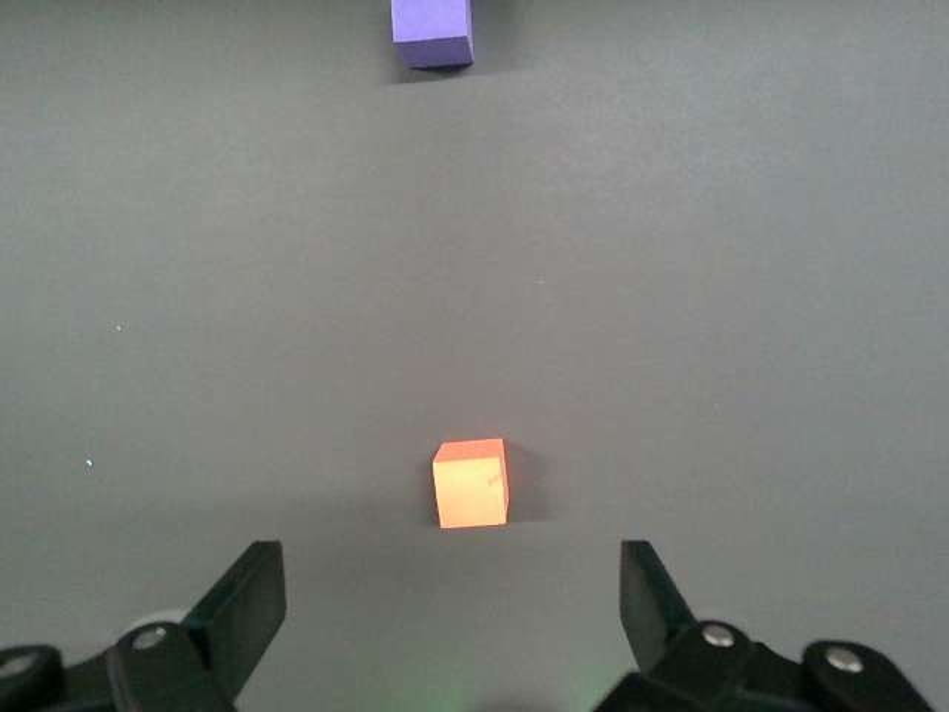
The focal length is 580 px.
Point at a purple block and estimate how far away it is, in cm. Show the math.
Pixel: (430, 28)
Opposite edges: (393, 34), (470, 34)
Size in the image = 470 − 393 = 77 px
Physical size ≈ 6.3 cm
Depth = focal length × physical size ÷ size in the image = 580 × 6.3 ÷ 77 = 47.5 cm
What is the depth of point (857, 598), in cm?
55.6
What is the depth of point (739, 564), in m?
0.561
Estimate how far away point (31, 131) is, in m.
0.565
